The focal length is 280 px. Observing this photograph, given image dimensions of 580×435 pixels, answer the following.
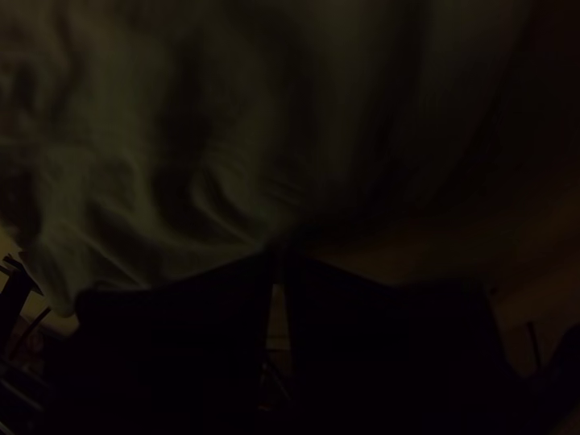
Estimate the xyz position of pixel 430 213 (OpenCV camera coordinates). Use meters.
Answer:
(0.055, 0.000, 0.098)

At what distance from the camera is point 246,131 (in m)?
0.077

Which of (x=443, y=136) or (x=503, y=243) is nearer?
(x=443, y=136)

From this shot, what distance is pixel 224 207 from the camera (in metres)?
0.093

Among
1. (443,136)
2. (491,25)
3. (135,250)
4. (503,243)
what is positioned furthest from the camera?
(503,243)

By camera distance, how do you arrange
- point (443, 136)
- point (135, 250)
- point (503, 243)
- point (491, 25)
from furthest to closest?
point (503, 243) > point (135, 250) > point (443, 136) > point (491, 25)

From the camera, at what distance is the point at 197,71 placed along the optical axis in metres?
0.063

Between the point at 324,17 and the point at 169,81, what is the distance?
0.045 meters

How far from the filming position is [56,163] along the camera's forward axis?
0.270ft

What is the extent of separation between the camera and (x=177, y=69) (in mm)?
62

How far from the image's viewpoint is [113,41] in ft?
0.177

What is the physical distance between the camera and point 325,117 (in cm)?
7.3

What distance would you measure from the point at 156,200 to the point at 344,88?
0.218 ft

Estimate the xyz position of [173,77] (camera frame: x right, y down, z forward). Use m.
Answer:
(-0.032, -0.038, 0.064)

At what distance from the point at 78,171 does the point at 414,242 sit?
5.57 inches

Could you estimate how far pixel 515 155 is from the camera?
0.253 feet

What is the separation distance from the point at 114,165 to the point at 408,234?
0.117 m

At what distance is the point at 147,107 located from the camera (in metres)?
0.070

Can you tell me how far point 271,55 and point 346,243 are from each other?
0.077 metres

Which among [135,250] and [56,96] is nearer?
[56,96]

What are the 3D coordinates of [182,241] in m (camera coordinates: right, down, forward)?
(-0.037, 0.009, 0.092)

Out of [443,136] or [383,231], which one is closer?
[443,136]
